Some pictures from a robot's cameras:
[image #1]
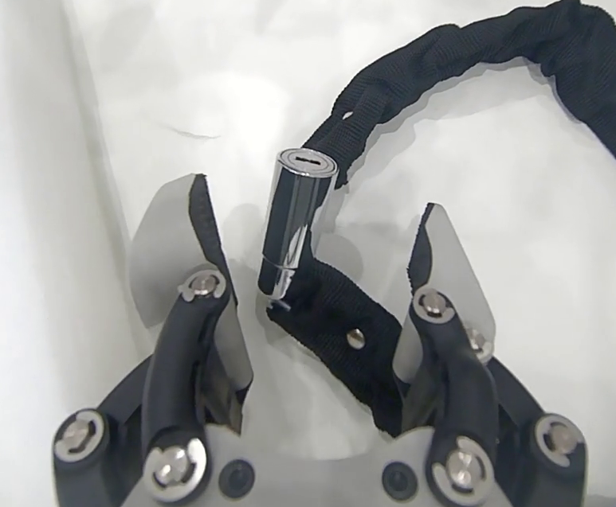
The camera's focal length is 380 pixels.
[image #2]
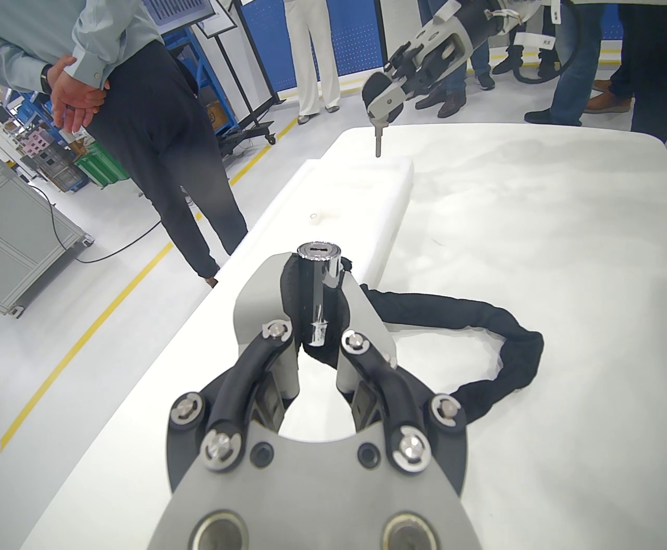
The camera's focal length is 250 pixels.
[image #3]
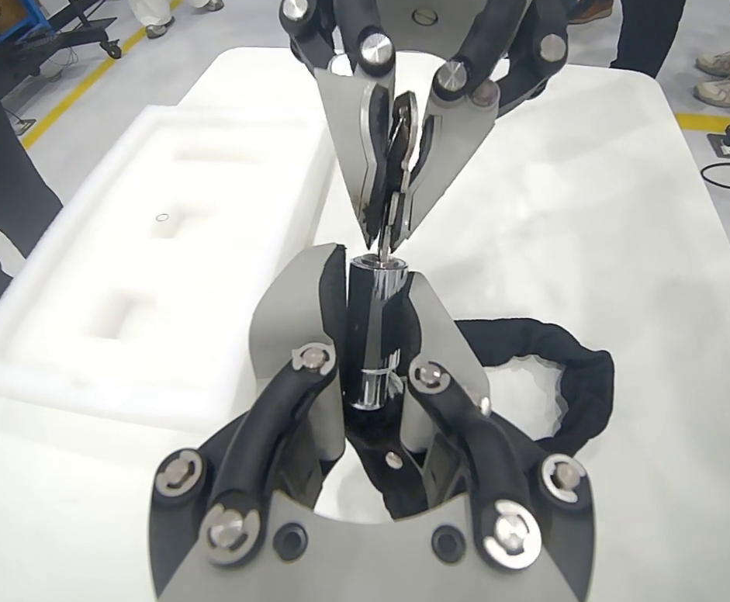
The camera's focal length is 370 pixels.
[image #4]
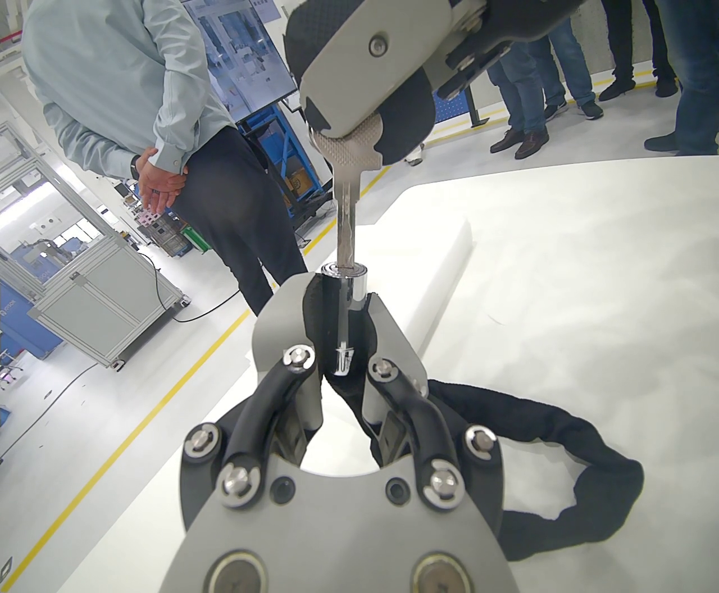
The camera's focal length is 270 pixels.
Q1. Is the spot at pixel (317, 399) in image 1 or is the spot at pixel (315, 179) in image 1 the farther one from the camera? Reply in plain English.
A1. The spot at pixel (317, 399) in image 1, I'd say.

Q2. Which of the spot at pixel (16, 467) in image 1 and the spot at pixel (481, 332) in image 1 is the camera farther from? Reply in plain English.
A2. I think the spot at pixel (16, 467) in image 1.

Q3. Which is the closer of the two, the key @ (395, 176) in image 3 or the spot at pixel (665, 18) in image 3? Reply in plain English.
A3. The closer one is the key @ (395, 176) in image 3.

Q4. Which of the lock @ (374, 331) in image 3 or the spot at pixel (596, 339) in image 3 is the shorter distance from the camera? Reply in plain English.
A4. The lock @ (374, 331) in image 3 is in front.

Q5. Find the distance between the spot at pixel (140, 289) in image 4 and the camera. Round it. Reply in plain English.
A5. It's 262 cm away.

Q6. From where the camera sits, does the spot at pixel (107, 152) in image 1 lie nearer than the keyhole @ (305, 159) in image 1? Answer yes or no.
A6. no

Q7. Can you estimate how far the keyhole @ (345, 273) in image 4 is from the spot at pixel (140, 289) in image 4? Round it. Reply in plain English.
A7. It's about 322 cm.

